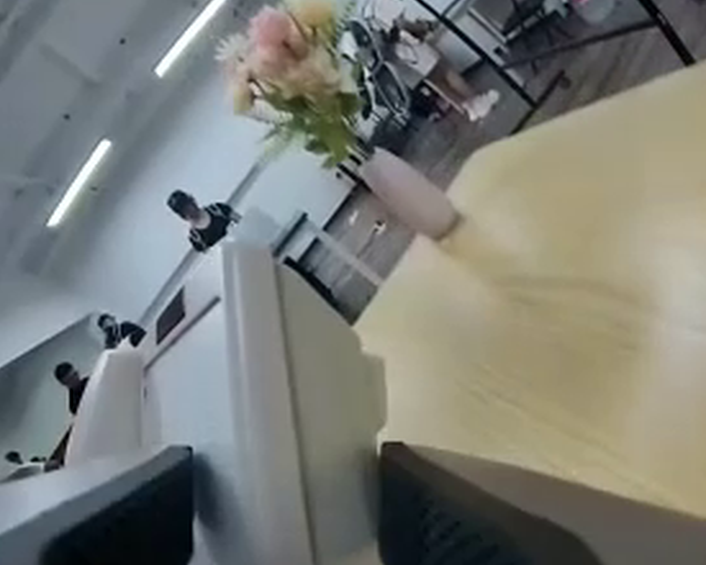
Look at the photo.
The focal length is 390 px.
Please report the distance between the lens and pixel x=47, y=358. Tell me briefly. From the viewpoint of this photo, pixel x=47, y=358 is 4.727 m away.
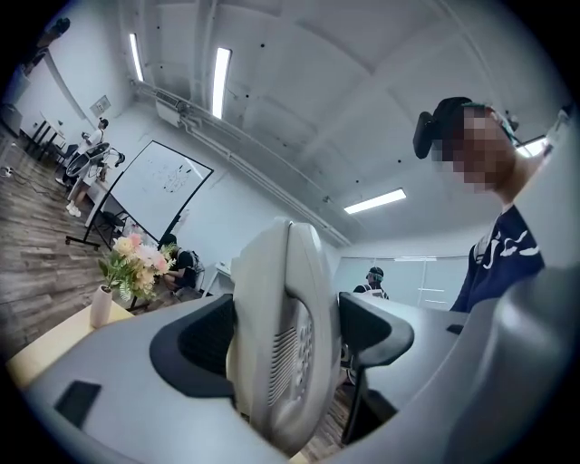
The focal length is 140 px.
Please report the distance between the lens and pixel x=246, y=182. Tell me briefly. From the viewpoint of this photo, pixel x=246, y=182 is 3.215 m away.
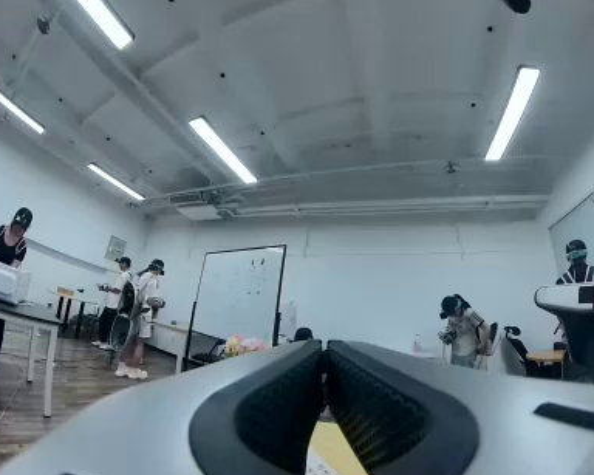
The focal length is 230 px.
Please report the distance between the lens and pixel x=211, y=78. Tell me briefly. From the viewpoint of this photo, pixel x=211, y=78 is 2.573 m away.
